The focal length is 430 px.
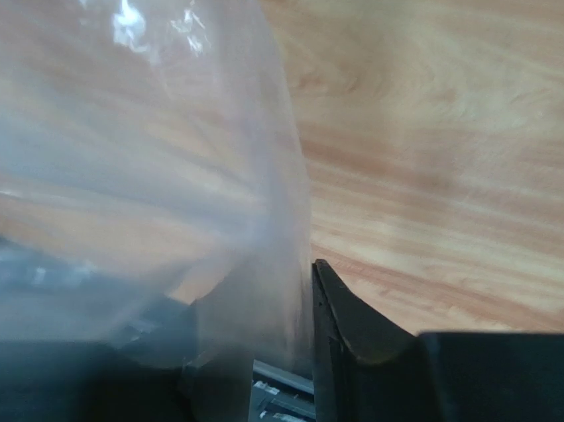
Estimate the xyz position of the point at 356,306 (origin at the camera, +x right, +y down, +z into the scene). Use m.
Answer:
(0.017, 0.022, 0.099)

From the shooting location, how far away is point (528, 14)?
0.671 ft

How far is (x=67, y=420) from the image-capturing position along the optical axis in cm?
3.3

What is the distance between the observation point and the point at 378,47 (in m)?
0.225

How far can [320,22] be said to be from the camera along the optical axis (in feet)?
0.754

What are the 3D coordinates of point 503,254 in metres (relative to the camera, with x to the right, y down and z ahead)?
(0.122, 0.024, 0.235)

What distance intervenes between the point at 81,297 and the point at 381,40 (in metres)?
0.270

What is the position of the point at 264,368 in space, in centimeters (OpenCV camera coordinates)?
(-1.2, 11.0, 29.6)

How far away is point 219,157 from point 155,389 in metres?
0.224

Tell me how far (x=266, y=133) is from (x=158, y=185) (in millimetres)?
82

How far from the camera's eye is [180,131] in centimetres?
26.5

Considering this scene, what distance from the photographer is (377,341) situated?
0.252 feet

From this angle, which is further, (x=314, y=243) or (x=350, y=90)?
(x=314, y=243)

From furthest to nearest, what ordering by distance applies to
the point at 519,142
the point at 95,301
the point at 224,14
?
the point at 95,301 → the point at 224,14 → the point at 519,142

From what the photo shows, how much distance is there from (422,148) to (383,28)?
0.066 metres

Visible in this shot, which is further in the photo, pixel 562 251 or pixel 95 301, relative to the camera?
pixel 95 301

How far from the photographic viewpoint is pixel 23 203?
1.018 feet

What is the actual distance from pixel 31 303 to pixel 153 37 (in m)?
0.225

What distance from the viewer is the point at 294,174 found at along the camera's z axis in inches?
9.99

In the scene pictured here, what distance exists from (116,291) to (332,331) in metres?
0.259

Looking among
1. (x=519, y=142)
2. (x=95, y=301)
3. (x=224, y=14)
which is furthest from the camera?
(x=95, y=301)

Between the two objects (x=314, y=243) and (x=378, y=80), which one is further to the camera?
(x=314, y=243)

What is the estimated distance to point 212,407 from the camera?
0.233 ft
